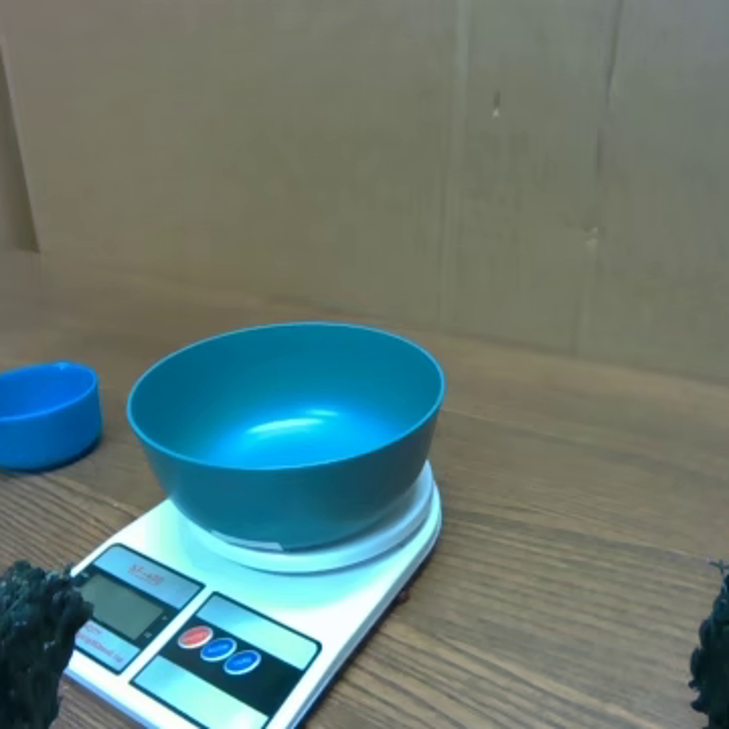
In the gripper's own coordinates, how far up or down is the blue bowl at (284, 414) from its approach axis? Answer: down 5.5 inches
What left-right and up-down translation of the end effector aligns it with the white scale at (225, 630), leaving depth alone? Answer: left 3.2 inches / down 6.7 inches
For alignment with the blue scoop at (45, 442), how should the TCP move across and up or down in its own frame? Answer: left 9.5 inches / down 6.5 inches
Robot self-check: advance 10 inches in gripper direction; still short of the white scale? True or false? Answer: false
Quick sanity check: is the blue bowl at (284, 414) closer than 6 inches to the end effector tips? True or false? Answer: false
